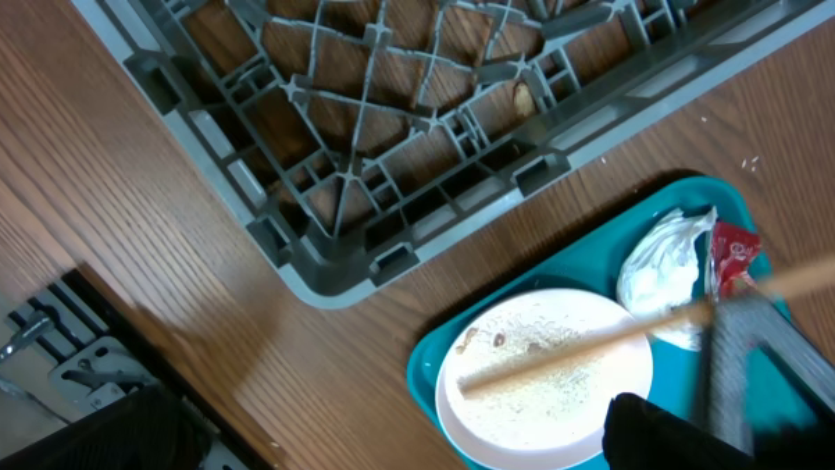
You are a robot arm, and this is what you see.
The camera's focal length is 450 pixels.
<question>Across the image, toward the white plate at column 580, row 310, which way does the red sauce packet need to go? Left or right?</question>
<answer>left</answer>
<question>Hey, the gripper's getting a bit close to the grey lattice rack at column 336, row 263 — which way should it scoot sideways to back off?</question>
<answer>right</answer>
